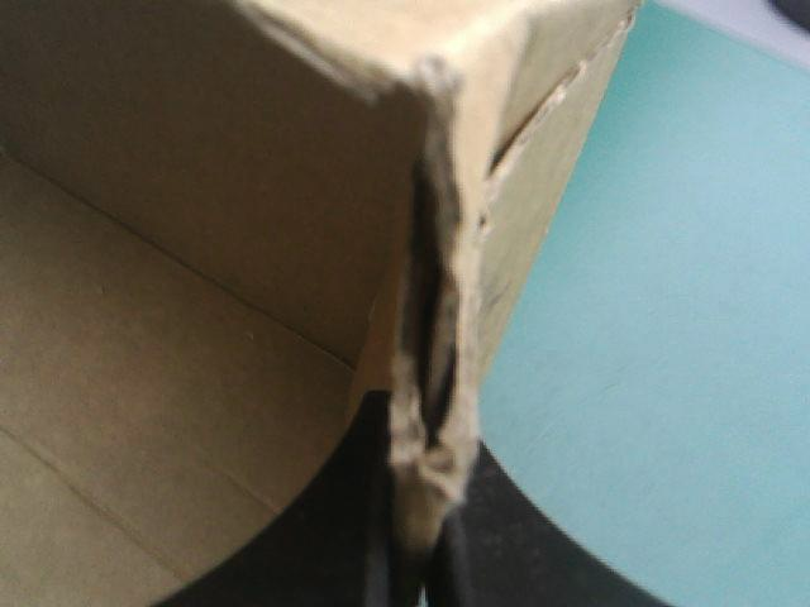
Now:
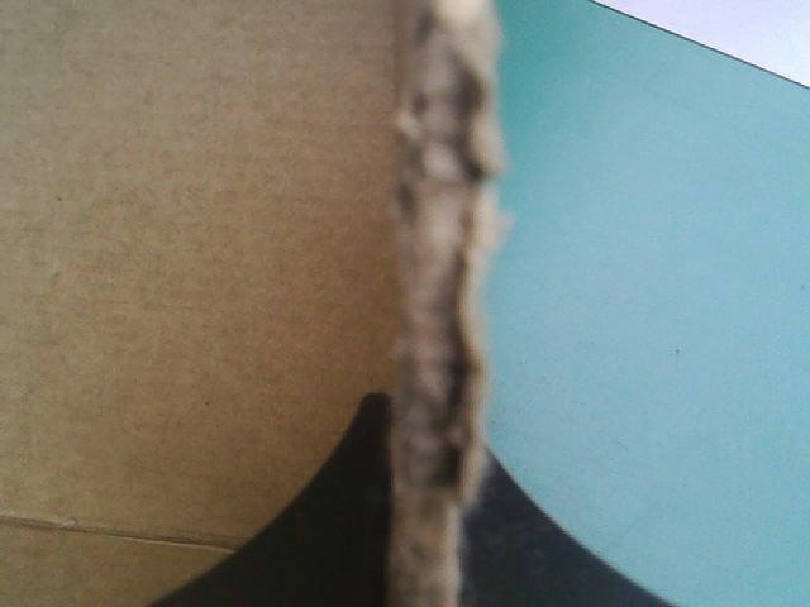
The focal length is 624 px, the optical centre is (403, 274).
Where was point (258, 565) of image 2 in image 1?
on the gripper
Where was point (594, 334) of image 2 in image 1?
[720, 297]
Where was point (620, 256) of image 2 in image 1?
[746, 226]
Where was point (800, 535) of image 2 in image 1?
out of view
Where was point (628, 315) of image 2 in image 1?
[757, 285]
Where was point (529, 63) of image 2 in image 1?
[645, 41]
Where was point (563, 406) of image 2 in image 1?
[687, 365]
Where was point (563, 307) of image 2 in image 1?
[685, 264]
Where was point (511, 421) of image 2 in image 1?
[625, 371]
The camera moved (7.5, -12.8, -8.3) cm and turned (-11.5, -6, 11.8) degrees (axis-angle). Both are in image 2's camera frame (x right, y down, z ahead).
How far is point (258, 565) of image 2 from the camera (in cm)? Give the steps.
Match in image 1: it moves with the camera, so can't triangulate
Estimated depth ≈ 6.6 cm
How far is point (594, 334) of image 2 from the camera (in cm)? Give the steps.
Match in image 1: (720, 297)
Lens distortion: small
Without the rotation = (720, 297) rotated by (11.5, 6, -11.8) degrees = (800, 90)
Parallax in y = 90 - 334 = -244 px
Pixels from centre = 90 - 274 = -184 px
Depth = (focal length × move down - pixels from centre × move ahead) / parallax = (624 × (-12.8) - (-184) × (-8.3)) / (-244) = (-7987.2 - 1527.2) / (-244) = -9514.4 / (-244) = 39.0 cm
